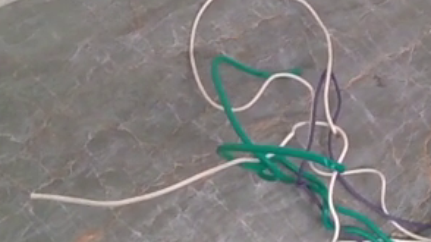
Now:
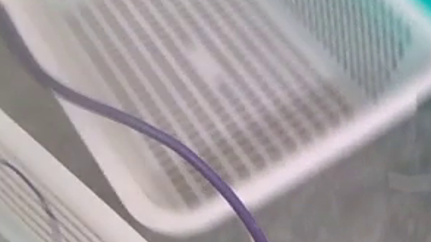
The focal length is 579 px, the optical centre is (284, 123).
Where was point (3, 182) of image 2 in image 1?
out of view
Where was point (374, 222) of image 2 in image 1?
out of view
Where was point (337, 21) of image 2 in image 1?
out of view
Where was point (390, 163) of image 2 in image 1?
out of view
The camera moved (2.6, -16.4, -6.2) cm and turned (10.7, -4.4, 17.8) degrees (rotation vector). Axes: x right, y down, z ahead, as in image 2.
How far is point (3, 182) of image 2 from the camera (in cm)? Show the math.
Match in image 1: out of view, so can't triangulate
Estimated depth ≈ 40.6 cm
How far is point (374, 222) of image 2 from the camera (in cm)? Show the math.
Match in image 1: out of view, so can't triangulate
Estimated depth ≈ 46.5 cm
